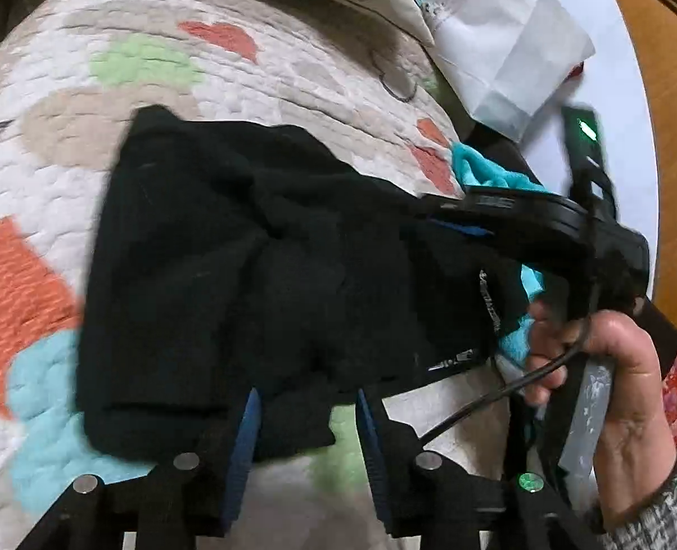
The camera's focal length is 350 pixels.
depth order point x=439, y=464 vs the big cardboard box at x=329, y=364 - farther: Not in this picture.
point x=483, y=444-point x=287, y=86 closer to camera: Point x=483, y=444.
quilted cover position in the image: x=45, y=240
